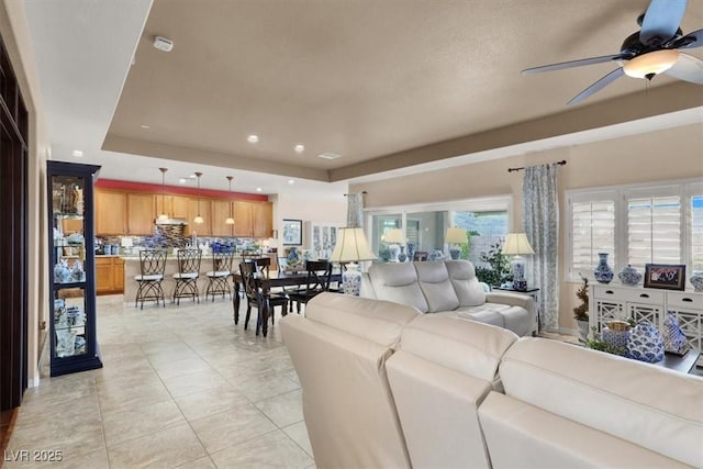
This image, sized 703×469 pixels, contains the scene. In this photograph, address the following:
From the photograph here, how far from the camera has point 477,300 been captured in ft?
13.9

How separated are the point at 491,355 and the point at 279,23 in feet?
8.23

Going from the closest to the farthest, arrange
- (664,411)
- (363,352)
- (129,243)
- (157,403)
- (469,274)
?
(664,411)
(363,352)
(157,403)
(469,274)
(129,243)

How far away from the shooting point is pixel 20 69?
7.86ft

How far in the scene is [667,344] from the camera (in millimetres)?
2564

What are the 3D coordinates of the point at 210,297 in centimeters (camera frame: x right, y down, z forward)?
(-304, 135, 773)

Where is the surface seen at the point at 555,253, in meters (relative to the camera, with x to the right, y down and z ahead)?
(2.79, 0.26, 4.92)

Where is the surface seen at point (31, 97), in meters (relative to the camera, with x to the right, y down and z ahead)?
(-2.53, -1.08, 2.83)

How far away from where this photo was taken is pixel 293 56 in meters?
2.95

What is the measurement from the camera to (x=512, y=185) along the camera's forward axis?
216 inches

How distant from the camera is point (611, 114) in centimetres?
396

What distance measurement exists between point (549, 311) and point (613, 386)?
4.71 meters

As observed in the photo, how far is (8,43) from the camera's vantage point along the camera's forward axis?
81.7 inches

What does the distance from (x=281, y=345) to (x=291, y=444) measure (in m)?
2.07

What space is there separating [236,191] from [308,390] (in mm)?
8592

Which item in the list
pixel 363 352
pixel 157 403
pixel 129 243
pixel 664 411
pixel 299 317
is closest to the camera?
pixel 664 411

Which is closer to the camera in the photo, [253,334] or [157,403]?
[157,403]

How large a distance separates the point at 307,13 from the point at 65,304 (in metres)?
3.45

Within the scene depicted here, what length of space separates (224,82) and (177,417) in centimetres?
289

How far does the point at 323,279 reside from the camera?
512 centimetres

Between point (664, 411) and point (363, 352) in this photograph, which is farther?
point (363, 352)

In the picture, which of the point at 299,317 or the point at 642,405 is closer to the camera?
the point at 642,405

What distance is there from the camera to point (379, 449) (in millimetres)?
1358
